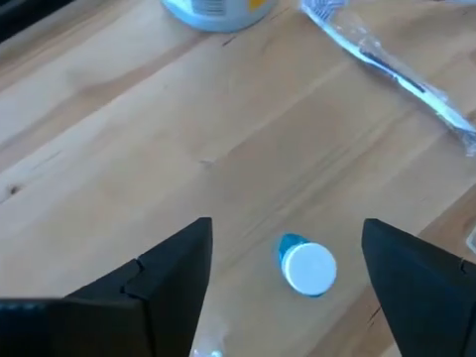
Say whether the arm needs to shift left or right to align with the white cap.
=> Right, no doubt.
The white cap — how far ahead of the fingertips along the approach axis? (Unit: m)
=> 0.024 meters.
